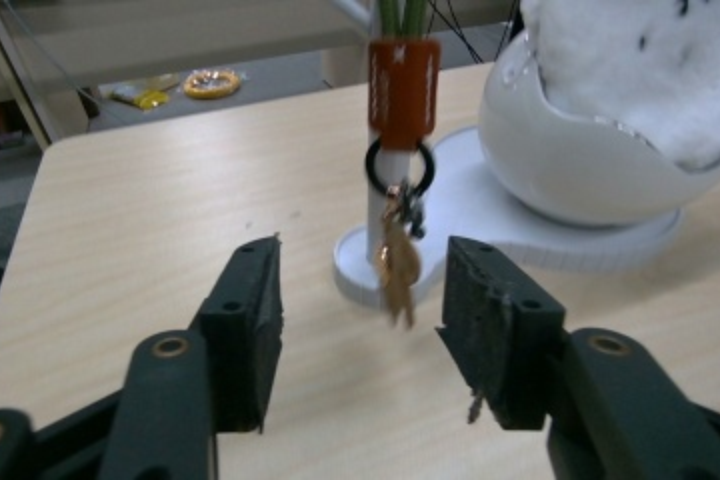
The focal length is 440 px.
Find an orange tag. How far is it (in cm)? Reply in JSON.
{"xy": [403, 59], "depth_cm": 16.2}
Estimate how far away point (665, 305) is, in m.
0.234
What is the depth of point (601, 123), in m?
0.201
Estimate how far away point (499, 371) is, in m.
0.077
